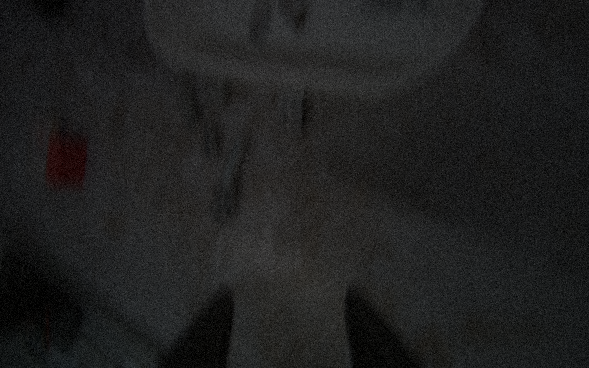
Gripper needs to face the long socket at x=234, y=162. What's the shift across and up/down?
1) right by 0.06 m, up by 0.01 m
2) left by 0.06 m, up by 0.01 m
2)
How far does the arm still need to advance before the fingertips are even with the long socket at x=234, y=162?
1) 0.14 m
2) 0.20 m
1)
